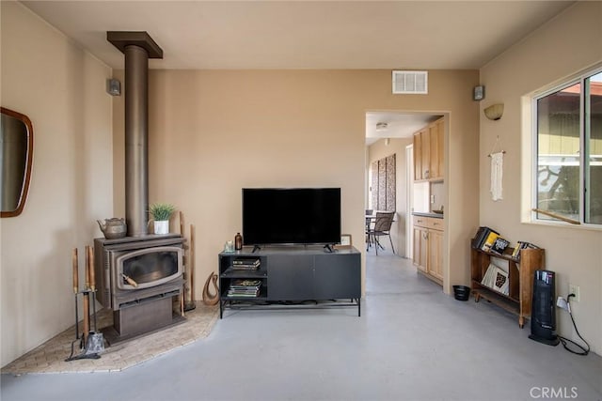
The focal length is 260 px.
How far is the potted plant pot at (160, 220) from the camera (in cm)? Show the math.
Opposite edges: (162, 203), (162, 234)
Physical size: about 31.8 cm
Size in pixels = 234 - 203 = 31 px
Distance from the camera = focal length * physical size / size in pixels = 260 * 31.8 / 31 = 266.7 cm
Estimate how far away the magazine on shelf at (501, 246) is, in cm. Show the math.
Opposite edges: (504, 238), (495, 253)
Physical size: about 17.7 cm
Size in pixels = sqrt((504 - 495)^2 + (253 - 238)^2) = 17 px
Distance from the camera = focal length * physical size / size in pixels = 260 * 17.7 / 17 = 270.7 cm
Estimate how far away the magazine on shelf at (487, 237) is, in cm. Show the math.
Opposite edges: (489, 227), (476, 248)
Physical size: about 28.1 cm
Size in pixels = sqrt((489 - 476)^2 + (248 - 227)^2) = 25 px
Distance from the camera = focal length * physical size / size in pixels = 260 * 28.1 / 25 = 292.2 cm
